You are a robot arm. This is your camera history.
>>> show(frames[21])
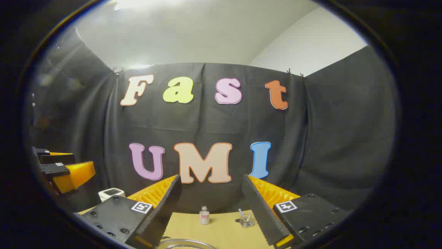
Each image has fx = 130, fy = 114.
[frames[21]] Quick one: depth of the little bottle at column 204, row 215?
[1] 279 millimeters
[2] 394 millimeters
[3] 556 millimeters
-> [3] 556 millimeters
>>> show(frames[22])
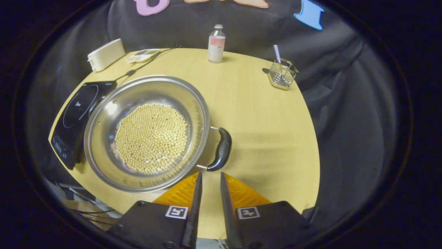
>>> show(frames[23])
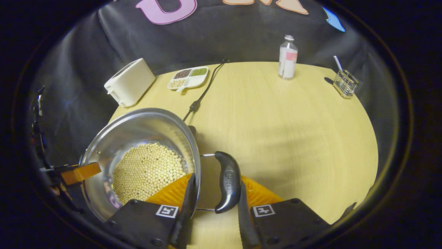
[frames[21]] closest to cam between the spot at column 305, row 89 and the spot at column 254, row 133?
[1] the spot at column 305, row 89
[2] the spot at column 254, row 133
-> [2] the spot at column 254, row 133
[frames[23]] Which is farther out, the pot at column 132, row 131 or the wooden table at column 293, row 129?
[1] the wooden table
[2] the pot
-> [1] the wooden table
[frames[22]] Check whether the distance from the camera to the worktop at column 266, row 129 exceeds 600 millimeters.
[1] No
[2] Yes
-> [1] No
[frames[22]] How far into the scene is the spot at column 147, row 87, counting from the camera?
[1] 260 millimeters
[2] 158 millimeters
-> [1] 260 millimeters
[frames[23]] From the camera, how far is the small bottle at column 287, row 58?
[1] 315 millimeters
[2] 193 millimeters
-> [1] 315 millimeters
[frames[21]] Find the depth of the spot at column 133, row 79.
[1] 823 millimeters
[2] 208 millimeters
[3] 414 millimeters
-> [1] 823 millimeters
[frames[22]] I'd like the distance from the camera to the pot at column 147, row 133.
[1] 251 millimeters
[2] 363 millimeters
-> [1] 251 millimeters
